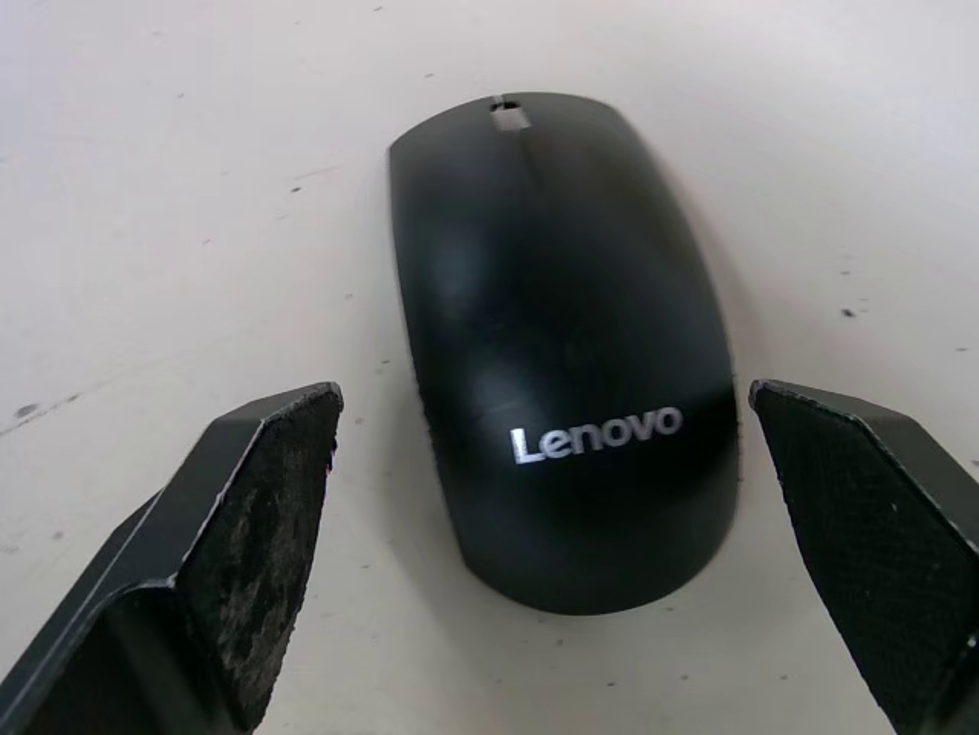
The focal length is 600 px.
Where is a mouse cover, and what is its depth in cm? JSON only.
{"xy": [565, 346], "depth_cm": 9.7}
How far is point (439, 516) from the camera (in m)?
0.112
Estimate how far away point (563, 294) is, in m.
0.100
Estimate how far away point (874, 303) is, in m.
0.124
